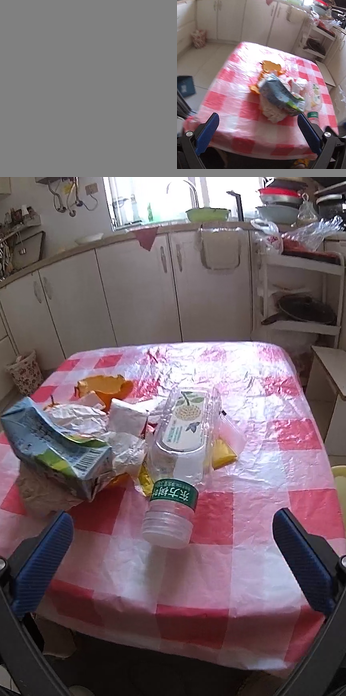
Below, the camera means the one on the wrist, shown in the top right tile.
The direct distance between the carton at (280,95) and the blue dustpan at (185,86) works out to 882 mm.
The distance from the camera to the carton at (280,95) comes out to 229 mm.
The straight-line distance between pixel (196,74) and pixel (256,54) is 738 mm.
The real-world distance between pixel (214,26) and pixel (298,45) is approximately 1167 mm.
